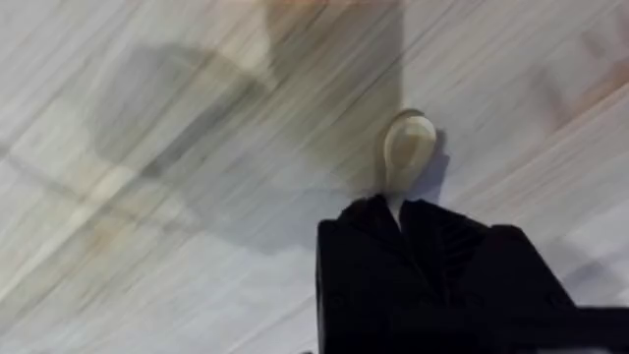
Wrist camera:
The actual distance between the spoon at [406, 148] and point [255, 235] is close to 10 cm.
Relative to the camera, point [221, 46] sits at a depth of 15 cm.
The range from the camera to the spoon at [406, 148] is 20 cm.
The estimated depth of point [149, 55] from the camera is 15 cm.
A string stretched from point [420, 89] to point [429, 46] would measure 2 cm.
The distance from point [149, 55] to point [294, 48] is 6 cm.
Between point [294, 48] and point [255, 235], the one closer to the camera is point [294, 48].
